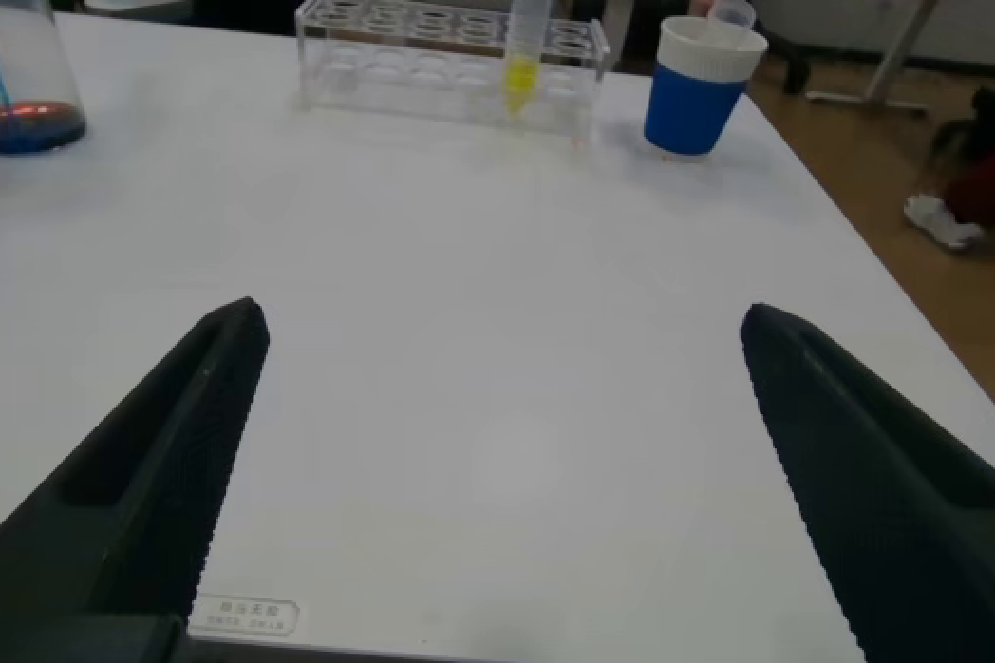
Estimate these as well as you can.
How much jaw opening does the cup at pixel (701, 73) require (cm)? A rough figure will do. Roughly 6 cm.
